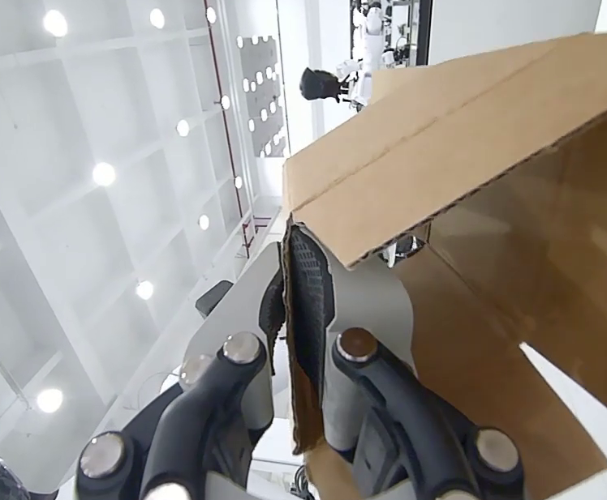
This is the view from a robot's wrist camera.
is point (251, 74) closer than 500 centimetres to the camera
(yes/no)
no
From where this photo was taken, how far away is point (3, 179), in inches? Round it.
It's roughly 161 inches from the lens.
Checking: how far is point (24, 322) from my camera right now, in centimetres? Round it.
It's about 447 centimetres away.
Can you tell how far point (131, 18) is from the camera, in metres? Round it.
It's roughly 5.82 metres from the lens.
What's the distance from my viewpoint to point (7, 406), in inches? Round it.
Looks like 164 inches.
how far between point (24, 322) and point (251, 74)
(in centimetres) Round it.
521 centimetres or so.
